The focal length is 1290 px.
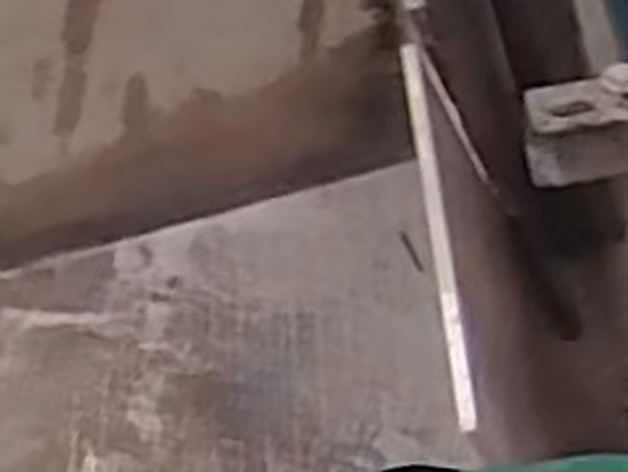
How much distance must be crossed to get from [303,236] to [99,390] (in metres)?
0.280

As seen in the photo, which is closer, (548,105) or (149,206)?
(548,105)

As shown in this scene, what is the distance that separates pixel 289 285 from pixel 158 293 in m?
0.147

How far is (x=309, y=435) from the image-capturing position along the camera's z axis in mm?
1368

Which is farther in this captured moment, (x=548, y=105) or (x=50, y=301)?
(x=50, y=301)

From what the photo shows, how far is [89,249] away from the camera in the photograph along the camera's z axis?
1.498m

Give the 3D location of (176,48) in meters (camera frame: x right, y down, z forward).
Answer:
(-0.137, -0.188, 1.302)

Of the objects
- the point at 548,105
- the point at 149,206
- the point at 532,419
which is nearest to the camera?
the point at 548,105

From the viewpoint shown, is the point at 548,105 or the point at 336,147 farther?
the point at 336,147

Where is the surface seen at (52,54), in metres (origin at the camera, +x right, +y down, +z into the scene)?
(-0.254, -0.178, 1.276)

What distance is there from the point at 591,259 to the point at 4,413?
0.662 meters

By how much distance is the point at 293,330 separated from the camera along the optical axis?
1.434 m

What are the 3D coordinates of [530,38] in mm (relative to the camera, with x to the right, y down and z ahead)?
(207, -189, 1221)

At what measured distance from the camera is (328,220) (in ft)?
4.919

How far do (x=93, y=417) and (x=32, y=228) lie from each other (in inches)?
8.56

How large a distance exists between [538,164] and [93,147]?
53.3cm

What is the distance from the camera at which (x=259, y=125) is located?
4.627 ft

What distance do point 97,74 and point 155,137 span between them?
4.50 inches

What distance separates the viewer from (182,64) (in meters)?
1.320

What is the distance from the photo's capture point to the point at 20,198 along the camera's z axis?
1414 millimetres

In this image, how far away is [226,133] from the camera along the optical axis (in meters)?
1.411

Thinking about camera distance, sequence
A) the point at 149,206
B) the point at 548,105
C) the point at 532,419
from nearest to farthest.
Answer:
the point at 548,105 < the point at 532,419 < the point at 149,206

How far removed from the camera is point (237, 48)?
1.320 m
